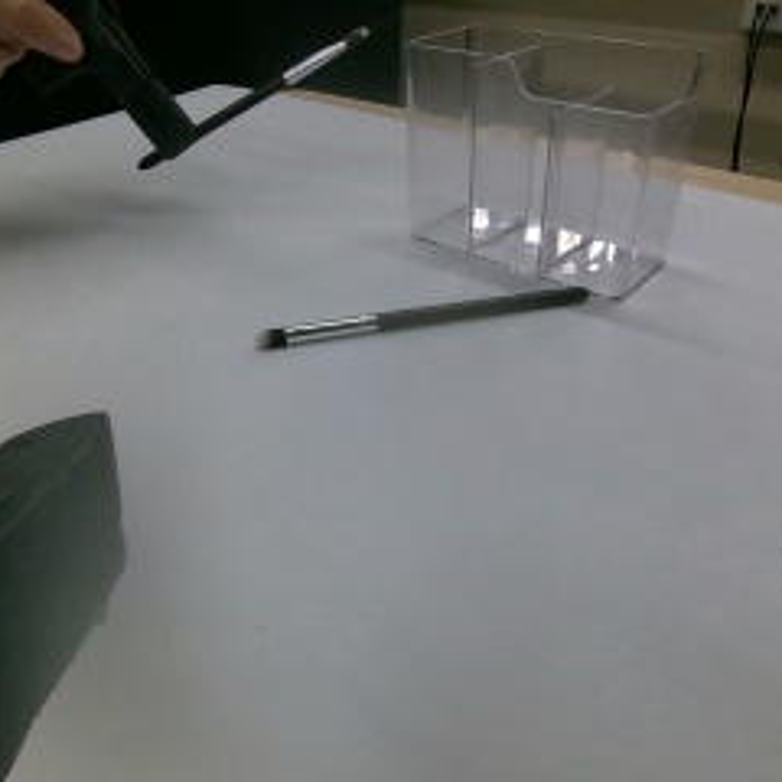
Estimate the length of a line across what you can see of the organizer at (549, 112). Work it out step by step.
Physical size: about 13.0 cm
Opposite edges: (410, 143), (678, 176)
Size in the image = sqrt((678 - 410)^2 + (176 - 143)^2) = 270 px
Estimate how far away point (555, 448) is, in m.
0.25
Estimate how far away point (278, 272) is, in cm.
36.7
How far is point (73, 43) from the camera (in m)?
0.35
